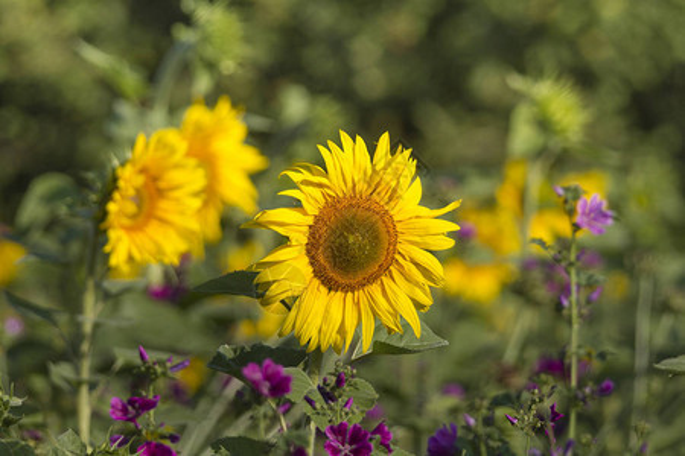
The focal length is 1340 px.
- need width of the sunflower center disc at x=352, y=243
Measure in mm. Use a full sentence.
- The width across the sunflower center disc at x=352, y=243 works out to 63 mm.
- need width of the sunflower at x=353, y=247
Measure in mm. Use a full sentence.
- The width across the sunflower at x=353, y=247 works out to 138 mm.
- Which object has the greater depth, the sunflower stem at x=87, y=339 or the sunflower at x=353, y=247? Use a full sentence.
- Between the sunflower stem at x=87, y=339 and the sunflower at x=353, y=247, the greater distance from the camera belongs to the sunflower stem.
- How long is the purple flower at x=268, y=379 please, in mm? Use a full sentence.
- Measured end to end, the purple flower at x=268, y=379 is approximately 33 mm.
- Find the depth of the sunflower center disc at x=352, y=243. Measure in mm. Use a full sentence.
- The camera is separated from the sunflower center disc at x=352, y=243 by 950 mm.
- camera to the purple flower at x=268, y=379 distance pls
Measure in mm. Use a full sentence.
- The distance between the lens and the purple flower at x=268, y=379 is 865 mm.
